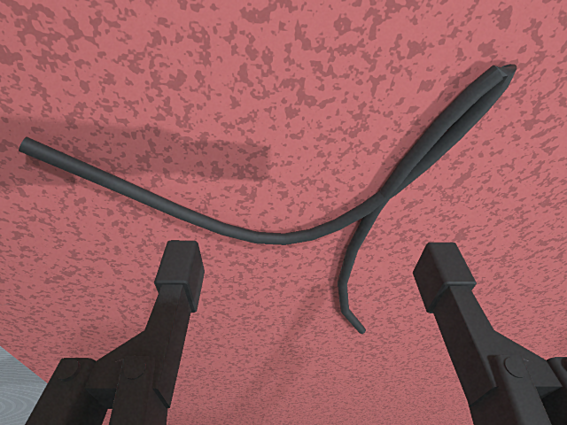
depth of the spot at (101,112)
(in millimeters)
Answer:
118 mm
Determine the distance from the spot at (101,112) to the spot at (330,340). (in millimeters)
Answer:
238 mm
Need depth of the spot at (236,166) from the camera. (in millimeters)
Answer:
139 mm
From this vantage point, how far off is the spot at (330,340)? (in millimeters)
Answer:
276 mm
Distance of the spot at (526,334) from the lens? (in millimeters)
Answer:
293 mm
